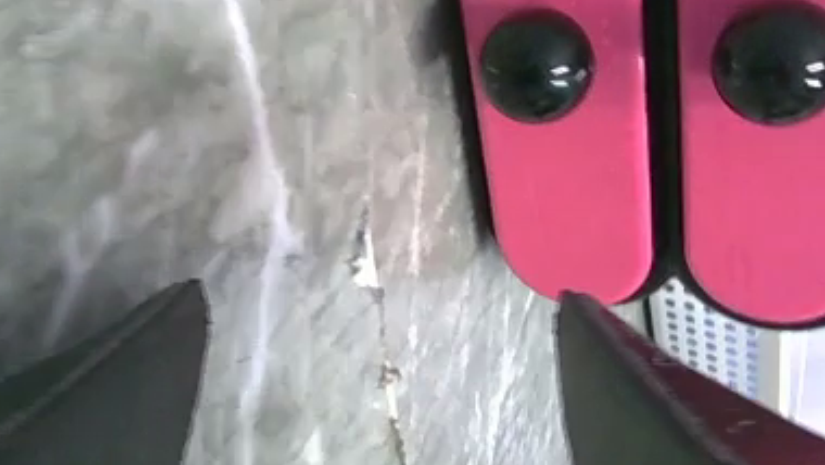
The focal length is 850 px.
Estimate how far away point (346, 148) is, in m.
0.209
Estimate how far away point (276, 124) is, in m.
0.183
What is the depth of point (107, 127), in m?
0.142
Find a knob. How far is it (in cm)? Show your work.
Position in the image: (780, 57)
Opposite edges: (779, 5), (779, 124)
Size in pixels = 124 - 5 = 119 px
Physical size ≈ 2.8 cm
Depth = focal length × physical size / size in pixels = 850 × 2.8 / 119 = 20.0 cm
